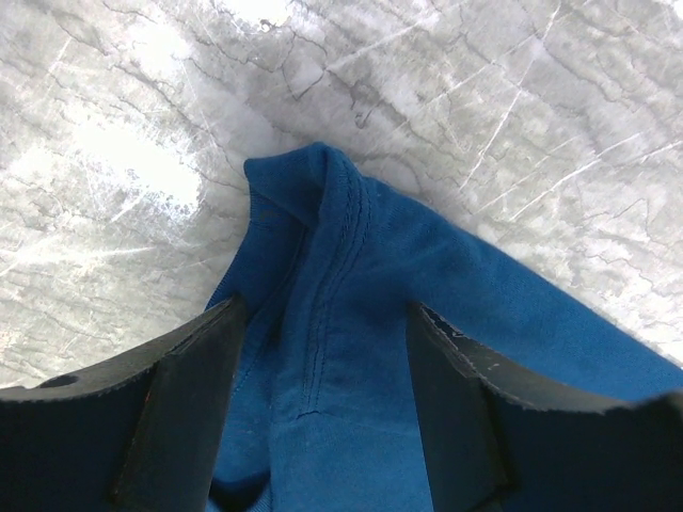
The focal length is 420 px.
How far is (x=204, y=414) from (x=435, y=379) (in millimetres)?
61

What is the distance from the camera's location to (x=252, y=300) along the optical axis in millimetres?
150

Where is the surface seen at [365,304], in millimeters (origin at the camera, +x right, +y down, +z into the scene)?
(9, 16, 151)

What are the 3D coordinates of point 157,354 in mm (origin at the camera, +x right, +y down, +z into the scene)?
(-40, 21, 92)

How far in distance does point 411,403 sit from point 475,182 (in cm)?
9.1

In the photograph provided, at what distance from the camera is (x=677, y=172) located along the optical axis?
14.7 cm

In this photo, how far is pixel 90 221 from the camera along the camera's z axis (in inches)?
5.32

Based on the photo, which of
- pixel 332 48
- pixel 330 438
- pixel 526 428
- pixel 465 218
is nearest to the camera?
pixel 526 428

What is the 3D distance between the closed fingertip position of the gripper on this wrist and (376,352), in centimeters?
2.8

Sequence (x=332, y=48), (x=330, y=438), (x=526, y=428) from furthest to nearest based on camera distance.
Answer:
(x=330, y=438) > (x=332, y=48) > (x=526, y=428)

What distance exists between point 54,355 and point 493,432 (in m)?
0.159

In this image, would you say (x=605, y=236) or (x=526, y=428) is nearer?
(x=526, y=428)

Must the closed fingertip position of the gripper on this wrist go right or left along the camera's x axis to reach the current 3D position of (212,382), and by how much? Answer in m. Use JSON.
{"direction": "left", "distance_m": 0.030}

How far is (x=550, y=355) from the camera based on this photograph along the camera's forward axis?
0.549 ft

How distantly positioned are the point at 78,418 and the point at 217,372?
0.064 metres

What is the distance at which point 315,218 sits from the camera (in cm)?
13.6

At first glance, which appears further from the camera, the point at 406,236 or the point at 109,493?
the point at 406,236

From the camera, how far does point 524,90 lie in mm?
131

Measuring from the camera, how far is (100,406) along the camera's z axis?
63 mm

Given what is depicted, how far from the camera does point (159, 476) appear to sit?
0.275 feet

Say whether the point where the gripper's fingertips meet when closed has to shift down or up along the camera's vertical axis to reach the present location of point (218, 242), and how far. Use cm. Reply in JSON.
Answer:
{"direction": "up", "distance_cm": 2.3}

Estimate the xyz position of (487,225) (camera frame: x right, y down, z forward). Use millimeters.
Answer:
(53, -12, 149)

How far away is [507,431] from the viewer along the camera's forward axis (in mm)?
61

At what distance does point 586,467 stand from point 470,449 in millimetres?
33

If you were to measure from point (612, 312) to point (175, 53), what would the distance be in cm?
18.6

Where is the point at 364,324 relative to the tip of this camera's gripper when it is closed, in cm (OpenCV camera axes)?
(1.5, 0.7, 0.5)

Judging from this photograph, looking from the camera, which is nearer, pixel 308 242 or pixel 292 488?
pixel 308 242
